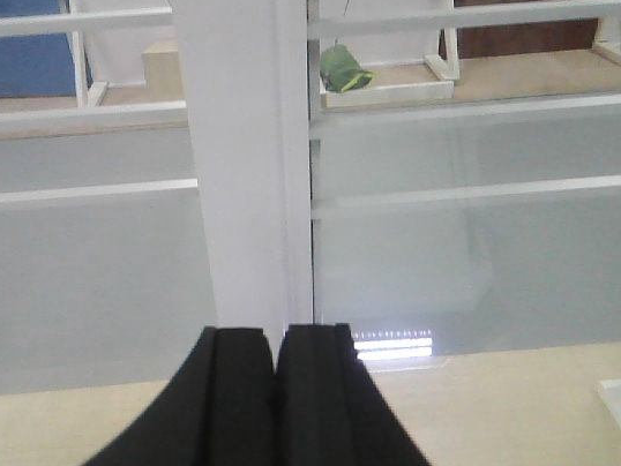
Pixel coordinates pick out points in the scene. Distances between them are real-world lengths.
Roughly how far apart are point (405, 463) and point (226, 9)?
30.4 centimetres

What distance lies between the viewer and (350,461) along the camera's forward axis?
79mm

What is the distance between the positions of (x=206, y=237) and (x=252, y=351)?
0.322 m

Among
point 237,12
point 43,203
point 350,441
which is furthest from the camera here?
point 43,203

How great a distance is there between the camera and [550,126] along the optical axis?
0.403m

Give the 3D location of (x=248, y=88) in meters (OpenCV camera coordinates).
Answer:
(-0.039, -0.091, 0.358)

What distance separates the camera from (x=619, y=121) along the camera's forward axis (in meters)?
0.407

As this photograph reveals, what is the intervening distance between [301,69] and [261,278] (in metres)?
0.166

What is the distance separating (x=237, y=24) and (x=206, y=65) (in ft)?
0.102

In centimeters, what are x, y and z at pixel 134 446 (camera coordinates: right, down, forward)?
(-2.4, 2.9, 7.8)

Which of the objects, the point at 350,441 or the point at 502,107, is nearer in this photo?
the point at 350,441

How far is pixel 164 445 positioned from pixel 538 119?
0.379 m

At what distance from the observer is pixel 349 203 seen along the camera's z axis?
1.465ft

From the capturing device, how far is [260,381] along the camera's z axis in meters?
0.098

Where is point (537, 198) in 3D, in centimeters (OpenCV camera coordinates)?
(17.3, -2.6, 45.2)

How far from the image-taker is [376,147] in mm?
451

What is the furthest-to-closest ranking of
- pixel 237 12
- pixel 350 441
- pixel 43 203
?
pixel 43 203, pixel 237 12, pixel 350 441

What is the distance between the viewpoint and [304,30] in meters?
0.344

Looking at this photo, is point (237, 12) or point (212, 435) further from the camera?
point (237, 12)

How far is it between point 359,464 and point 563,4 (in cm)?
39.7

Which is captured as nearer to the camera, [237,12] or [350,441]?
[350,441]

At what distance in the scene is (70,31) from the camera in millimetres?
383

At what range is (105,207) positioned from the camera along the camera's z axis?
467 mm
